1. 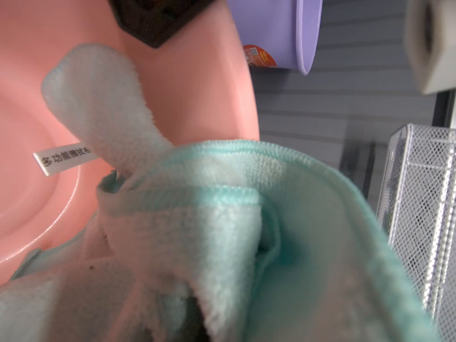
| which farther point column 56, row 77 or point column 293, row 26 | point column 293, row 26 |
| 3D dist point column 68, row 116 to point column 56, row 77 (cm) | 1.5 |
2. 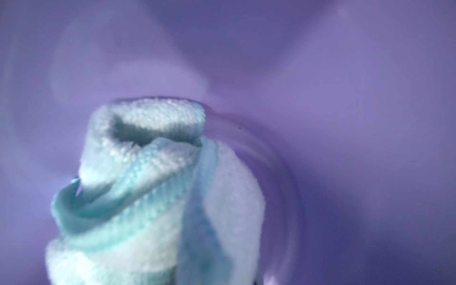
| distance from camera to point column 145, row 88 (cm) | 6.8 |
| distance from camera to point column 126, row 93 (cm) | 6.8 |
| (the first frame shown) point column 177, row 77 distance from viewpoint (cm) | 8.5 |
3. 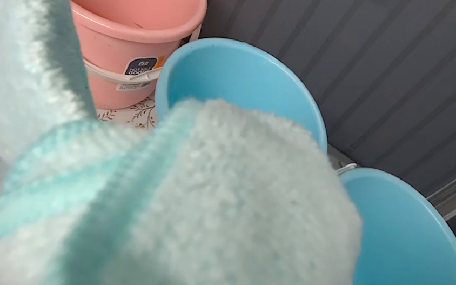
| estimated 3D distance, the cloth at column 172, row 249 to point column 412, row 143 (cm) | 71.8 |
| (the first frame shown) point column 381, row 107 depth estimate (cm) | 43.9 |
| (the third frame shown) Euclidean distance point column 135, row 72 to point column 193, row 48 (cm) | 9.4 |
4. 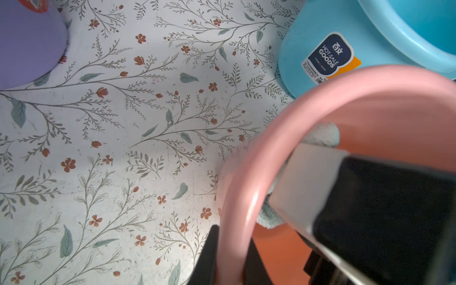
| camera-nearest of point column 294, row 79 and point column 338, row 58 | point column 338, row 58 |
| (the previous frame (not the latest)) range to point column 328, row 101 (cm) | 69.9 |
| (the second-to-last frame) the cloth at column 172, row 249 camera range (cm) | 5.4 |
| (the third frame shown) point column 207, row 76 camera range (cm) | 49.5 |
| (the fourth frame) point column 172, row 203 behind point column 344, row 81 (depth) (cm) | 16.6 |
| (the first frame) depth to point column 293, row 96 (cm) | 54.0 |
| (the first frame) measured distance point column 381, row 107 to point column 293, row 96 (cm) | 21.6 |
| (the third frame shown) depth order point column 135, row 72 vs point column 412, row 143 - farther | point column 412, row 143 |
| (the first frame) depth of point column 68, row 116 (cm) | 8.5 |
